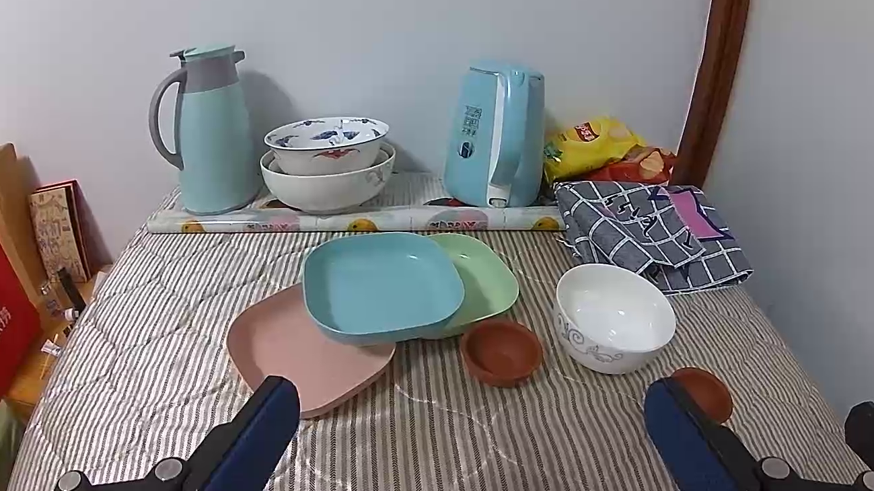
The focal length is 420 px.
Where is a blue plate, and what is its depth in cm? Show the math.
Location: (377, 288)
Edge pixels: (304, 296), (460, 278)
Span in the image = √((460 − 304)² + (296 − 278)²) = 157 px
True span ≈ 14.4 cm
Depth = focal length × true span ÷ span in the image = 420 × 14.4 ÷ 157 = 38.5 cm
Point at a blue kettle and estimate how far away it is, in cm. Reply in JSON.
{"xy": [496, 136], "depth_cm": 52.1}
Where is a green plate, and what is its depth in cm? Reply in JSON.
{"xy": [488, 282], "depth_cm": 45.8}
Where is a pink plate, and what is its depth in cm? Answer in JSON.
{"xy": [276, 336], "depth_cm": 36.2}
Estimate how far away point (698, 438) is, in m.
0.078
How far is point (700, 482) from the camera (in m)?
0.074
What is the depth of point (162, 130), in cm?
54.4
